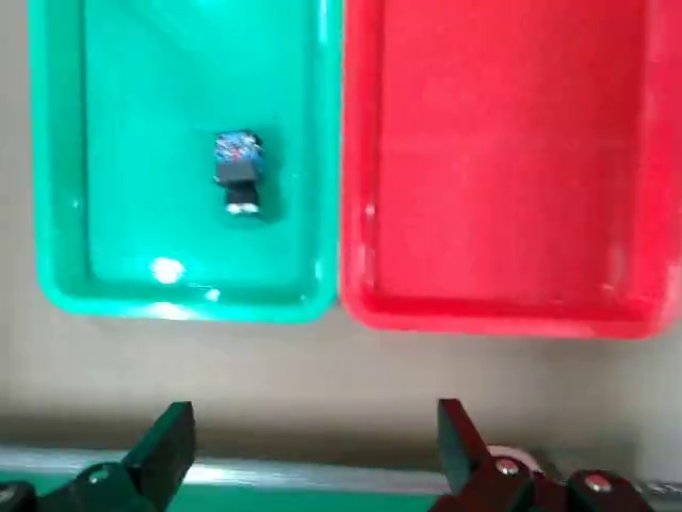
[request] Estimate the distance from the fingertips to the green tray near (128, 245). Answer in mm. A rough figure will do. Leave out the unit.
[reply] 299
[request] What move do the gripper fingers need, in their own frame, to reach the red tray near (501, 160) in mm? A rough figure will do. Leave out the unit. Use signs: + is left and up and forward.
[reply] [-140, 113, 202]
